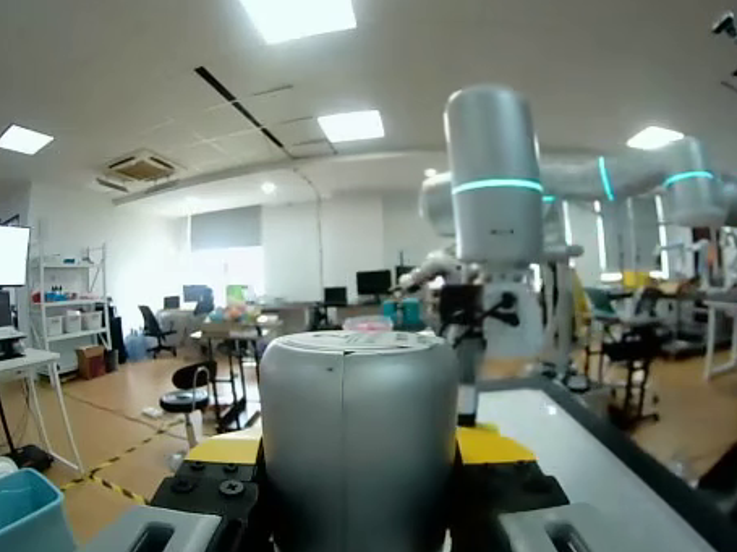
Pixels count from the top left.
Query: How far from the camera would you say the spot at 626,143 is (cm)? Round it.
Result: 324 cm
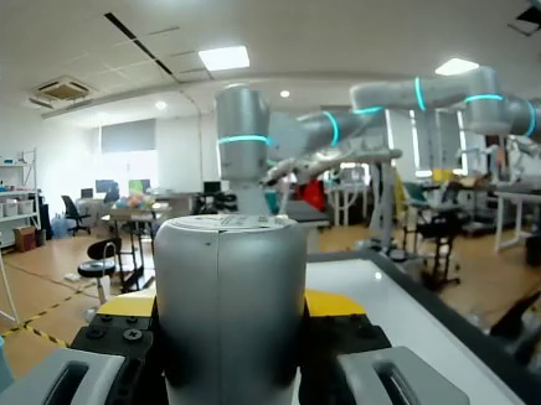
Query: How far from the camera would you say the spot at 81,197 is (cm)? Round it.
Result: 451 cm
